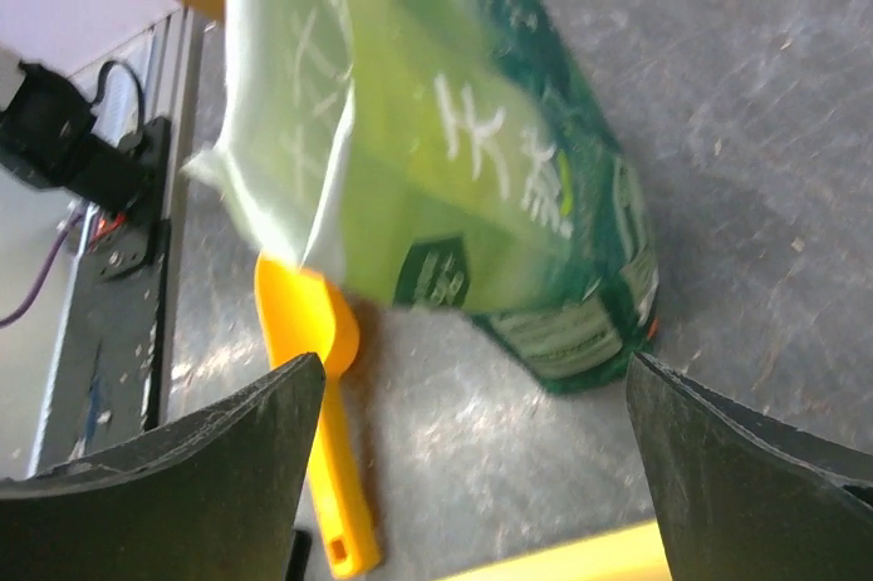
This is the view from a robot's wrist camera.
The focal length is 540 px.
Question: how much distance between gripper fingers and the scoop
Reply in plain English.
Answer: Something like 24.9 cm.

